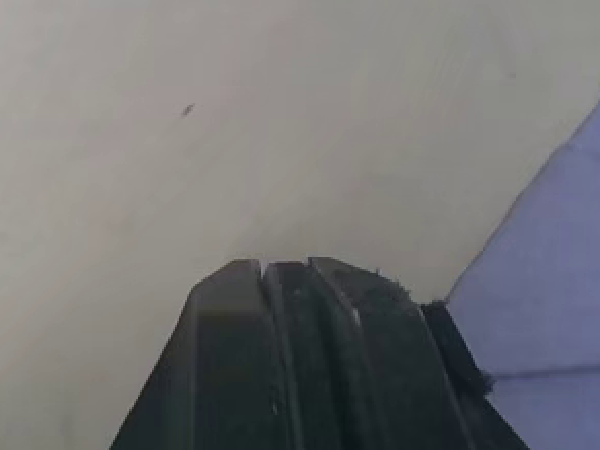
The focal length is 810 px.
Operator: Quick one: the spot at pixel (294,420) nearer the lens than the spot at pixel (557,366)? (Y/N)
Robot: Y
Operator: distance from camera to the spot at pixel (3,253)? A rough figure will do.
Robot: 10 cm
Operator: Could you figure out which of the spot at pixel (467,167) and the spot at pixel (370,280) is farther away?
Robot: The spot at pixel (467,167)
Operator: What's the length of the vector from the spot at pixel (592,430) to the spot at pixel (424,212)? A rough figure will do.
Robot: 3 cm
